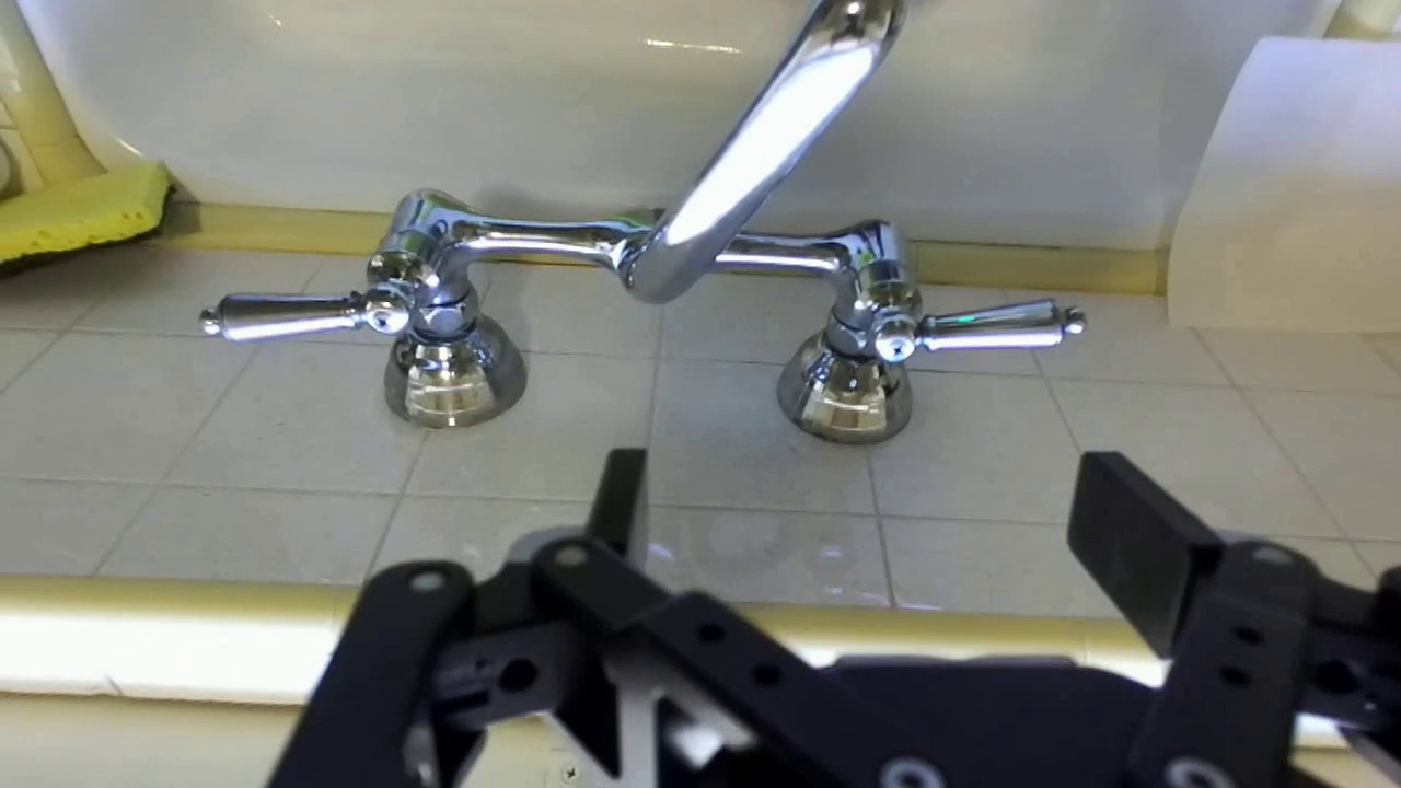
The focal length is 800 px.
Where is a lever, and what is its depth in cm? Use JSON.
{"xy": [255, 315], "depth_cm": 31.2}
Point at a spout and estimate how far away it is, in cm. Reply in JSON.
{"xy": [848, 34], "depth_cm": 24.4}
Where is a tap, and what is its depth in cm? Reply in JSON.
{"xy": [454, 373], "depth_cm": 39.6}
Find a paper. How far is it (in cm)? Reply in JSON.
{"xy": [1286, 239], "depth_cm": 48.4}
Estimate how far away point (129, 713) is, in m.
0.326
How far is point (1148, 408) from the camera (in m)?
0.435
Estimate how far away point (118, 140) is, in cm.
50.1
